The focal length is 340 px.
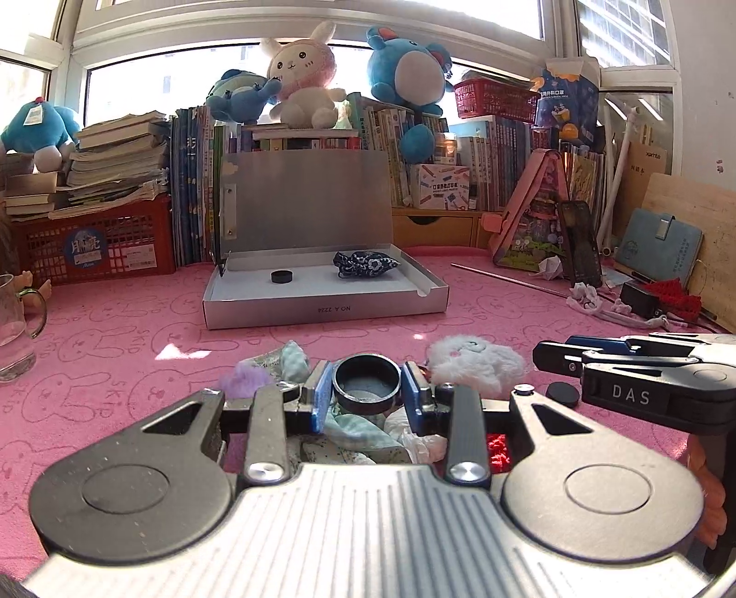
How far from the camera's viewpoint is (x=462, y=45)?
2.442 feet

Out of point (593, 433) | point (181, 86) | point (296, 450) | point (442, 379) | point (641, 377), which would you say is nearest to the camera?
point (593, 433)

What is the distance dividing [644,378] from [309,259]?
53.7cm

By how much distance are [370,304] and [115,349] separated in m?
0.31

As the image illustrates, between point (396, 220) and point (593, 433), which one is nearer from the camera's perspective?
point (593, 433)

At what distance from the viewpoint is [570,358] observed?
0.19 metres

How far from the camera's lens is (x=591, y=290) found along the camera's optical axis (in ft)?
1.54

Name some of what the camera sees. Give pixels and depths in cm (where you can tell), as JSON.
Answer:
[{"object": "phone stand", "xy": [579, 244], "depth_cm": 54.3}, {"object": "white fluffy toy", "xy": [478, 363], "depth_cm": 25.4}, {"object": "open silver box", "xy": [322, 294]}, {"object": "glass mug", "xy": [14, 331]}, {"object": "red basket", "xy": [92, 244], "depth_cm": 48.8}, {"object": "metal rod", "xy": [505, 278], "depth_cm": 57.5}]

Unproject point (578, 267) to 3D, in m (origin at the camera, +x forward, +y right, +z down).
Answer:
(0.539, 0.381, -0.039)

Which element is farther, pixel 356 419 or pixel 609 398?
pixel 356 419

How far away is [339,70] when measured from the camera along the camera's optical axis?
706 mm

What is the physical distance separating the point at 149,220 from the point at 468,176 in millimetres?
646

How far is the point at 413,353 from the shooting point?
34.4 centimetres

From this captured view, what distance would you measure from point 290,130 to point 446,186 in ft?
1.12

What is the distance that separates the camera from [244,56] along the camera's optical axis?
663mm

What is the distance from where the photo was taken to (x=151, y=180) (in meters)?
0.47

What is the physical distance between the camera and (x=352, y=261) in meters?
0.54

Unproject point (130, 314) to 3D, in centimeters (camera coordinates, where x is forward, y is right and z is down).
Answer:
(38.7, -32.2, 3.4)
